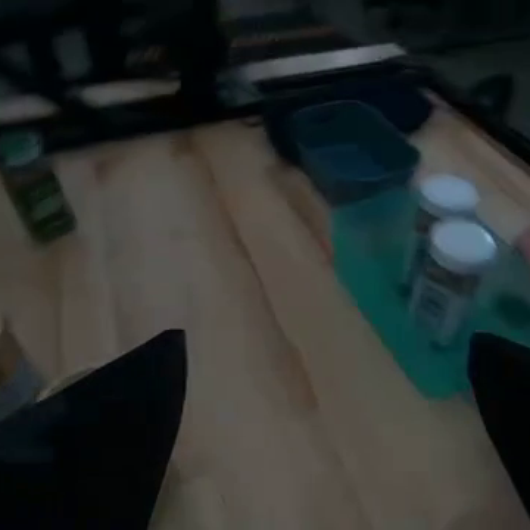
Q1. If the green-lidded jar at pixel (16, 149) were shoved straight toward the white-lidded jar at pixel (461, 243), which way would it slide in the camera's view, left or right?
A1. Right

Q2. Which half of the picture (left or right) would you mask so that the green-lidded jar at pixel (16, 149) stays visible?
A2. Right

Q3. Would the white-lidded jar at pixel (461, 243) survive a crop that discards the right half of the image?
A3. No

